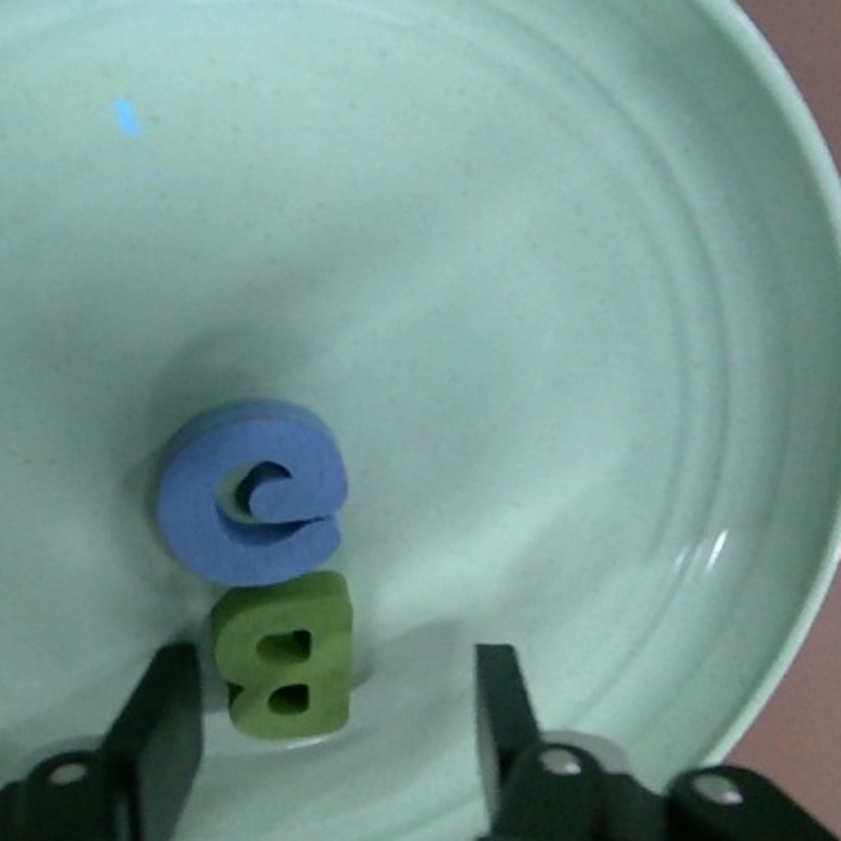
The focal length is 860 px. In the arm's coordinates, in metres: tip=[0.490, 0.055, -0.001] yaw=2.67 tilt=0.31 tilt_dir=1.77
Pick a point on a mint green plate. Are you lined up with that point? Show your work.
Mint green plate: pixel (84, 144)
Going straight down, the gripper lands at: (334, 685)
Error right in the image ≈ -0.033 m
Error up in the image ≈ 0.101 m
Image right, in the arm's axes = (cos(yaw), sin(yaw)) = (cos(2.67), sin(2.67)) = (-0.891, 0.454)
Image up, in the arm's axes = (-sin(yaw), cos(yaw)) = (-0.454, -0.891)
Move = error right × image right + error up × image up = -0.033 × (-0.891, 0.454) + 0.101 × (-0.454, -0.891) = (-0.016, -0.105) m
Target = tip + move = (0.490, 0.055) + (-0.016, -0.105) = (0.474, -0.050) m
Distance to move = √((-0.016)² + (-0.105)²) = 0.106 m
Lined up (within 0.02 m)? 0.106 ≥ 0.02, so no
